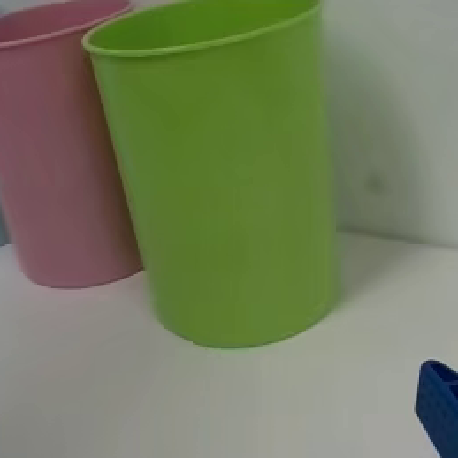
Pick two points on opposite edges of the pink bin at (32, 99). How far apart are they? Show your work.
Physical size ≈ 26.1 cm
Edge pixels: (36, 8), (45, 286)
Size in the image = √((45 − 36)² + (286 − 8)²) = 278 px
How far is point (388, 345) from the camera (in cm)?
47.1
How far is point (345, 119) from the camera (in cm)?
57.8
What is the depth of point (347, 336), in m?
0.490
